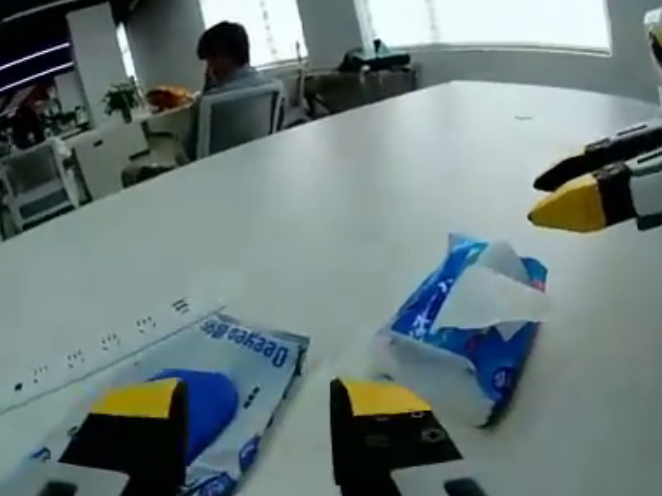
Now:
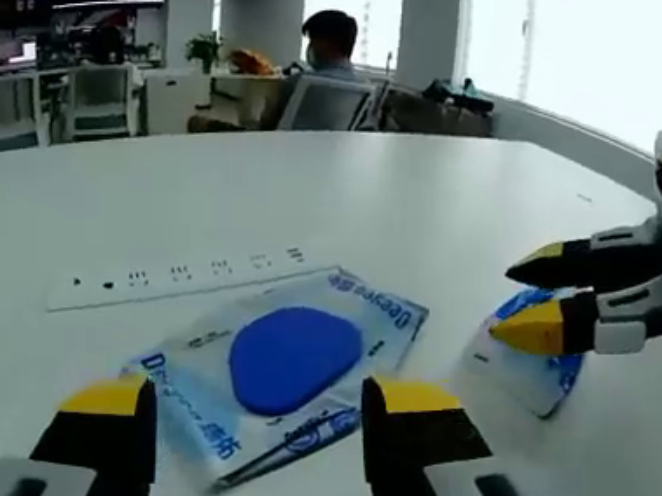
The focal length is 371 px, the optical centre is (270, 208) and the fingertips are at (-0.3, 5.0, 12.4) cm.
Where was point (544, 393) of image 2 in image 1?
[472, 401]
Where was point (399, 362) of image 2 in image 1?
[276, 410]
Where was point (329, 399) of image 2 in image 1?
[199, 466]
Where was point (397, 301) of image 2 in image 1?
[271, 337]
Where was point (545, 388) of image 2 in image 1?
[472, 396]
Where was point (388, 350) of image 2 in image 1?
[265, 396]
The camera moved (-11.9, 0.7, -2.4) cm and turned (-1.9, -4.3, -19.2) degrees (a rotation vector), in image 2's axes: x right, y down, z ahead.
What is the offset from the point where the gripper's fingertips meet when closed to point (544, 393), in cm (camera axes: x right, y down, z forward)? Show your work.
Match in image 1: (472, 401)
Lens distortion: too large to triangulate
Estimated depth ≈ 20.0 cm
Right of the camera ≈ 21.2 cm
Down from the camera ≈ 14.3 cm
From the fingertips = (right, down, depth) - fingertips = (21.2, 14.3, 20.0) - (-0.3, 5.0, 12.4) = (21.5, 9.3, 7.6) cm
Between the fingers? no
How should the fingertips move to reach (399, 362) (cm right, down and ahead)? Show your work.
Match in image 1: (276, 410)
Lens distortion: too large to triangulate
Estimated depth ≈ 25.5 cm
Right of the camera ≈ 9.9 cm
Down from the camera ≈ 11.8 cm
From the fingertips = (right, down, depth) - fingertips = (9.9, 11.8, 25.5) - (-0.3, 5.0, 12.4) = (10.2, 6.8, 13.1) cm
Between the fingers? no
